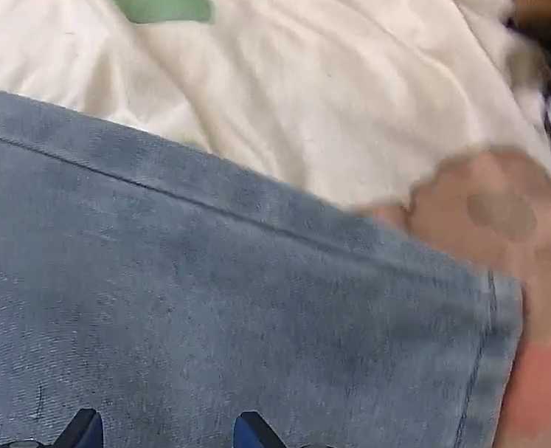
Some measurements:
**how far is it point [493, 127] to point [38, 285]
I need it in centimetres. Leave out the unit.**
20.6

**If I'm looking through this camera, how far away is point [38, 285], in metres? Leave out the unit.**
0.201

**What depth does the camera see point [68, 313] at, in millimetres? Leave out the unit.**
197

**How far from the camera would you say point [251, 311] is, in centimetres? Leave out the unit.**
20.2

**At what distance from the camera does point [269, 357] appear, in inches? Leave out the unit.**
7.7

